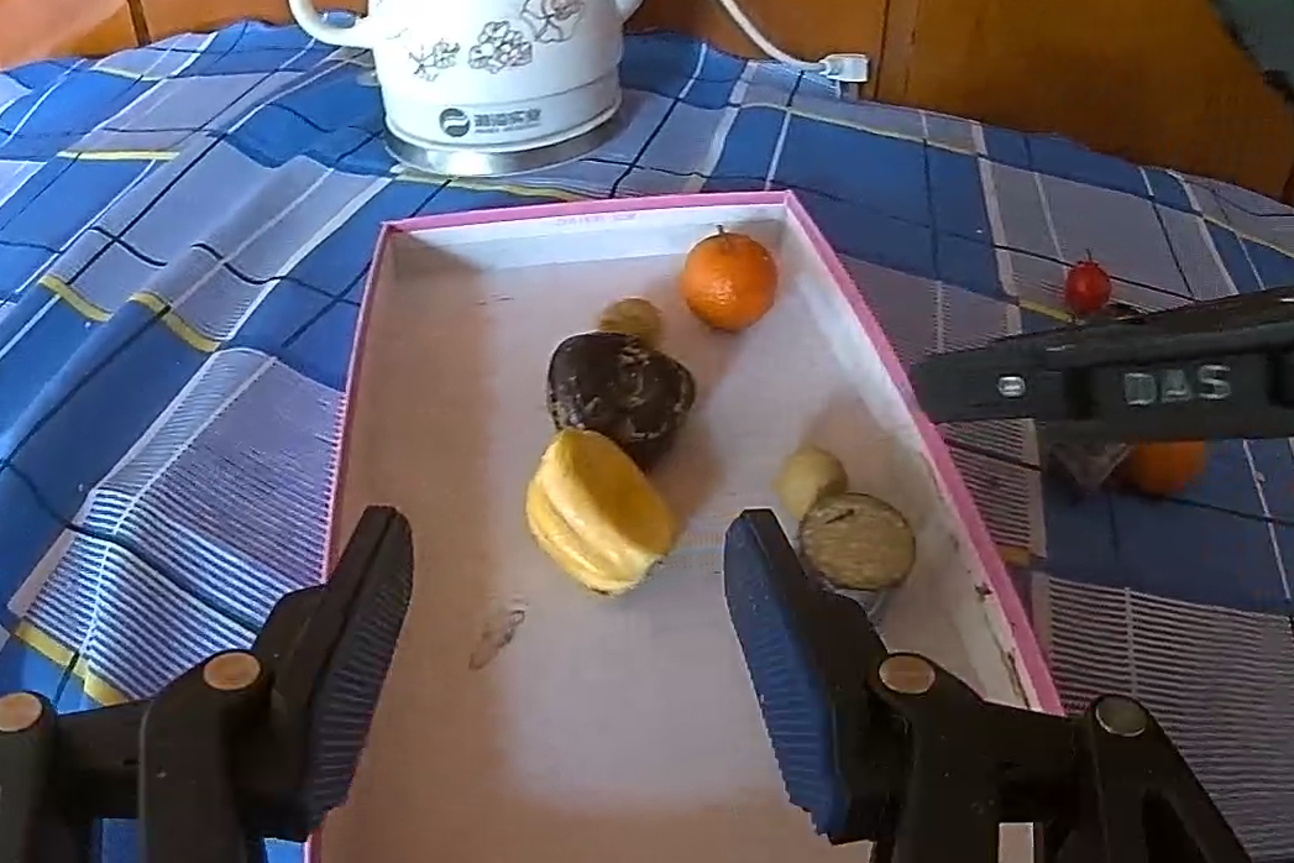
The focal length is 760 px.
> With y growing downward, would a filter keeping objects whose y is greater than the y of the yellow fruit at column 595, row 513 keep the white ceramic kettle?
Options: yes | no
no
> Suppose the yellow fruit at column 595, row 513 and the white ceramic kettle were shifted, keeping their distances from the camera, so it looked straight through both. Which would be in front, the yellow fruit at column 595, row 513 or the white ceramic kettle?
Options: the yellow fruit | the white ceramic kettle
the yellow fruit
